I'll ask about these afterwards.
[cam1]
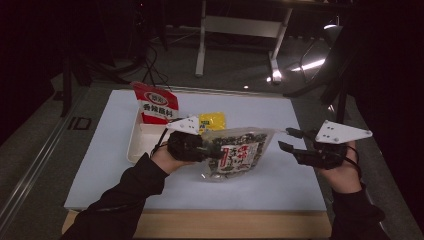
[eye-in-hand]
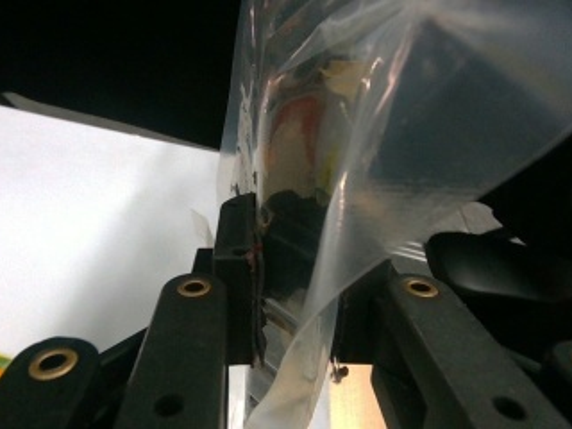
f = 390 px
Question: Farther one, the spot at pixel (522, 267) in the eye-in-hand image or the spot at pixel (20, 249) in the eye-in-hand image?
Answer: The spot at pixel (522, 267) in the eye-in-hand image

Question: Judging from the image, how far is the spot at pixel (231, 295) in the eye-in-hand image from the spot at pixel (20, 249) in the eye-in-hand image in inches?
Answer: 12.7 in

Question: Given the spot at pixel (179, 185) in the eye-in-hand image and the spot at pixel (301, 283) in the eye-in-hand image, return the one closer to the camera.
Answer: The spot at pixel (301, 283) in the eye-in-hand image

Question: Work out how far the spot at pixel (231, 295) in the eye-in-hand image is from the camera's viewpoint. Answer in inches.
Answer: 3.2 in

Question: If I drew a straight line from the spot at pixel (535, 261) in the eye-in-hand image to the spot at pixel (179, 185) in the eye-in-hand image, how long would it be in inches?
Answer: 15.4 in

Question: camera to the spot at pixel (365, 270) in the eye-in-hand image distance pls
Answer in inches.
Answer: 3.2 in

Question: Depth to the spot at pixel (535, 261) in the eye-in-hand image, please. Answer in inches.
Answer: 17.0 in

